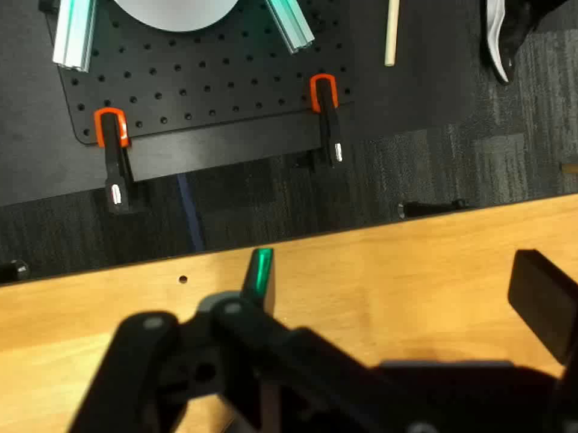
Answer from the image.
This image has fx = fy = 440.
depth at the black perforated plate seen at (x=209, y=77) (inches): 19
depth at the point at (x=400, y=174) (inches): 59
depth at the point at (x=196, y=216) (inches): 56
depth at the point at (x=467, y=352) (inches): 21
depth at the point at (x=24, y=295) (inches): 19
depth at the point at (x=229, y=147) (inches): 20
